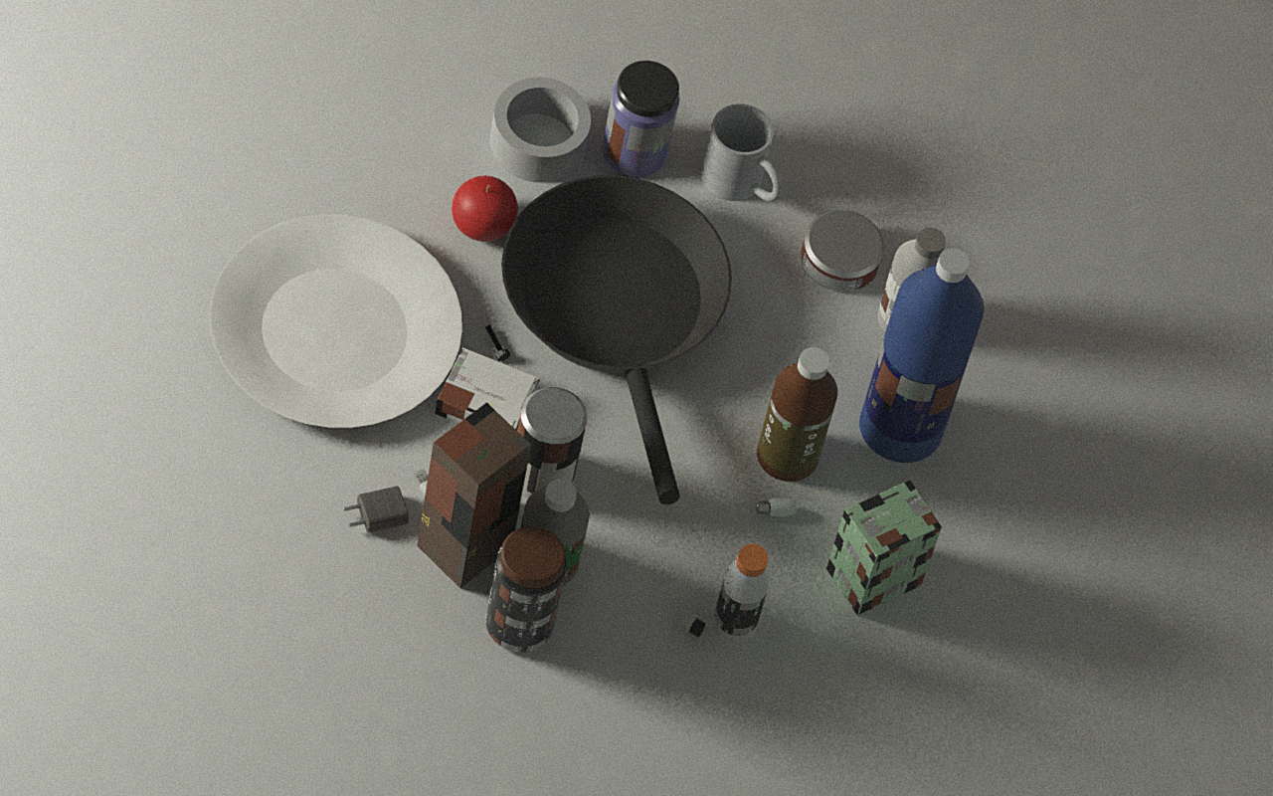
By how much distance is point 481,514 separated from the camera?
4.576 meters

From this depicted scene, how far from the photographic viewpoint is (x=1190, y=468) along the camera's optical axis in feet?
15.946

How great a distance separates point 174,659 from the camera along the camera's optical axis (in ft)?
15.100

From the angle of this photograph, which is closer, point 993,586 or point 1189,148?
point 993,586

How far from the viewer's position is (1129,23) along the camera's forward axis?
16.917 ft

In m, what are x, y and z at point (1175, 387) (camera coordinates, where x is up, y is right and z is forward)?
(0.011, 0.564, 4.911)

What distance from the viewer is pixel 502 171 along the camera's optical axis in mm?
4953

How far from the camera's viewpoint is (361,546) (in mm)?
4694

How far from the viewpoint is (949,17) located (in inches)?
202.01

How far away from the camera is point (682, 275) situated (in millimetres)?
4907

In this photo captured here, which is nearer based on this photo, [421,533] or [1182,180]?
[421,533]

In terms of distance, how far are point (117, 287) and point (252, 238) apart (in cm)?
14.7

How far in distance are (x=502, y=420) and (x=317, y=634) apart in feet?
0.963

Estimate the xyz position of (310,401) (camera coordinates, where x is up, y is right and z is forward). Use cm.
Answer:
(-0.4, -33.1, 476.4)

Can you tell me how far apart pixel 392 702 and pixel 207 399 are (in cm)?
39.0

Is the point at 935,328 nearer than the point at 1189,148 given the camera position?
Yes

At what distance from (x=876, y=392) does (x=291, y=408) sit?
23.32 inches
